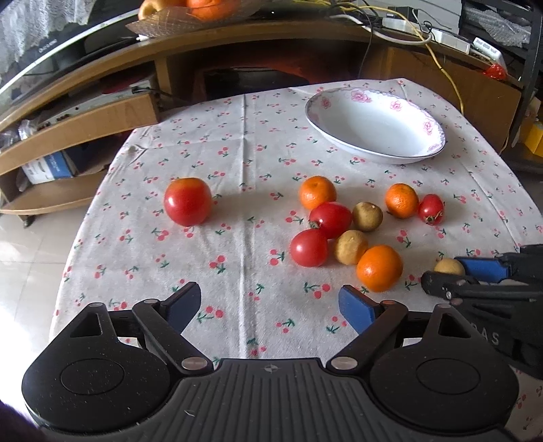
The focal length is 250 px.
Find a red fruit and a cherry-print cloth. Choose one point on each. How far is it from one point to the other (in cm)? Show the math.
Red fruit: at (187, 197), depth ≈ 20.1 cm
Cherry-print cloth: at (255, 146), depth ≈ 29.9 cm
Difference across the image ≈ 9.0 cm
Depth difference = 29.9 - 20.1 = 9.8 cm
Distance = √(difference across the image² + depth difference²) = √(9.0² + 9.8²) = 13.3 cm
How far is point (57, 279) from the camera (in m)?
0.490
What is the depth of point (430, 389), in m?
0.043
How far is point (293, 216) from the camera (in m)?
0.228
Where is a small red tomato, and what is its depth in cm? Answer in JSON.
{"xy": [332, 218], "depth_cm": 19.3}
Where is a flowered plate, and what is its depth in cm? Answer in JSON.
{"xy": [379, 126], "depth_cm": 31.0}
